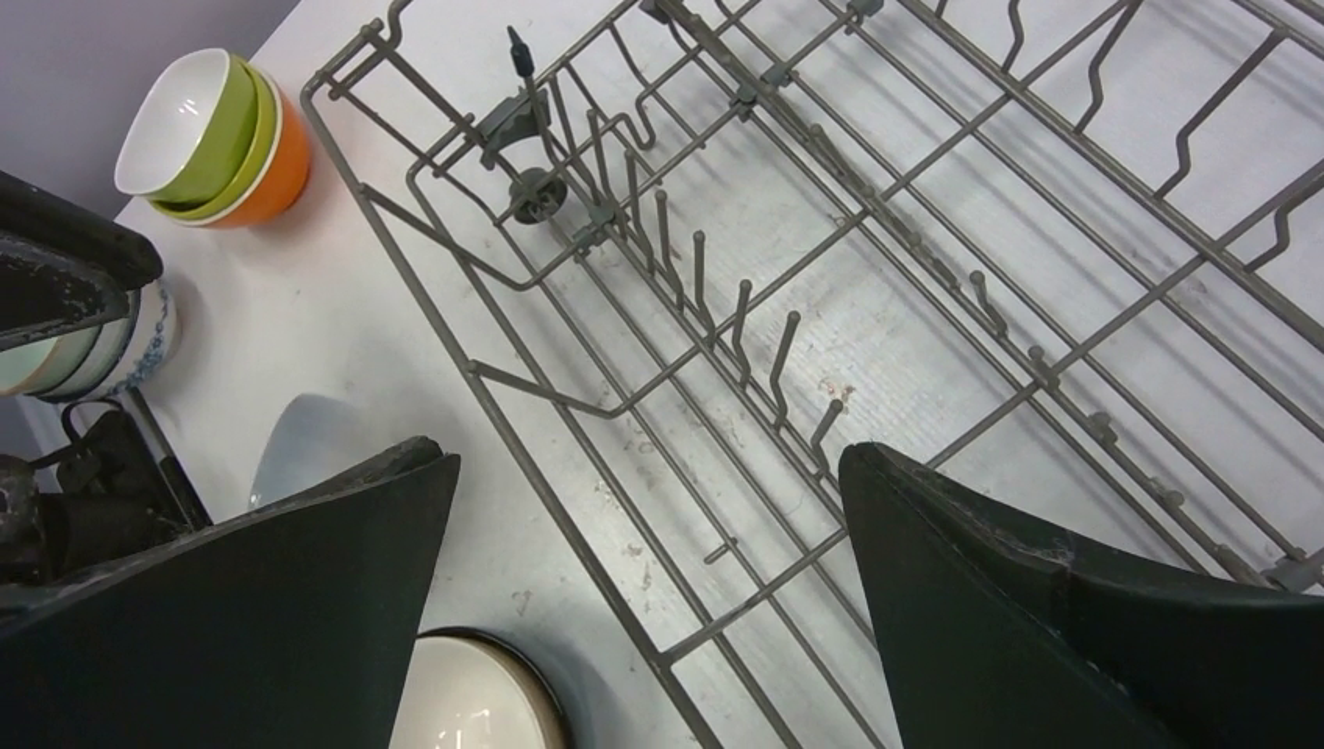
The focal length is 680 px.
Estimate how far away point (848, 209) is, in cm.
35.8
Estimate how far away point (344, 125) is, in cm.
48.9
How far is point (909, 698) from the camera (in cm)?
11.3
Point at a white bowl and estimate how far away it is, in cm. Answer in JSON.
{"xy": [153, 334], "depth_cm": 45.8}
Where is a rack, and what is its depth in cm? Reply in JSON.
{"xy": [1040, 155], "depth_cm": 33.4}
